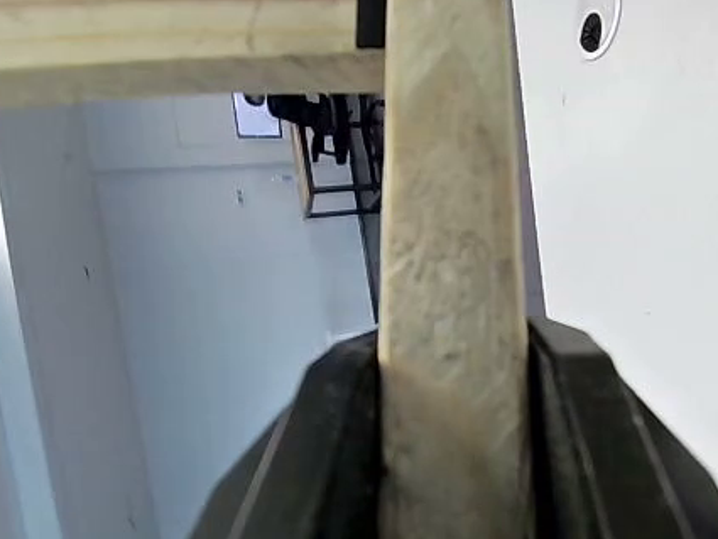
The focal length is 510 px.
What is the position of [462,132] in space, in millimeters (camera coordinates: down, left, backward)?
(-22, -17, -84)

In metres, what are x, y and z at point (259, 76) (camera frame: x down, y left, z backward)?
(-0.045, 0.023, -0.129)

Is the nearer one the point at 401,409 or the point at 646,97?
the point at 401,409

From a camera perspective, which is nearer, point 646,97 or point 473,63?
point 473,63

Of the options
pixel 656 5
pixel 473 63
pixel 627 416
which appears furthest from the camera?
pixel 656 5

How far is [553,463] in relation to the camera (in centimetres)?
5.9

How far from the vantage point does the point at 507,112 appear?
85 mm

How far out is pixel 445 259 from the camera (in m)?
0.08

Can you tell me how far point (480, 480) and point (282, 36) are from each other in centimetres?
10.7

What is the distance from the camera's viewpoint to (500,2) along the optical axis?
0.09m

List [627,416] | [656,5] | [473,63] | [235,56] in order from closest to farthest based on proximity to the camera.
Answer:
[627,416] < [473,63] < [235,56] < [656,5]

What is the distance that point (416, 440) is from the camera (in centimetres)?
6.7

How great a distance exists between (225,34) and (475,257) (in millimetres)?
86

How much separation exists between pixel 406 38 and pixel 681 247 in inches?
11.72

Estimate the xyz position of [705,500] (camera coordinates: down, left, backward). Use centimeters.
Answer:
(2.5, -3.8, -5.0)

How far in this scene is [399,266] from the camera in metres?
0.08

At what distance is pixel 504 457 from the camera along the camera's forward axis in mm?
65

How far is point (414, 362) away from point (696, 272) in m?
0.31

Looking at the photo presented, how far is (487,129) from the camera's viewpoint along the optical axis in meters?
0.08

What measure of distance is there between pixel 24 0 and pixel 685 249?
338 millimetres

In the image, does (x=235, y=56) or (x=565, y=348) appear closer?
(x=565, y=348)

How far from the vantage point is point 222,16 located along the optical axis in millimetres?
127
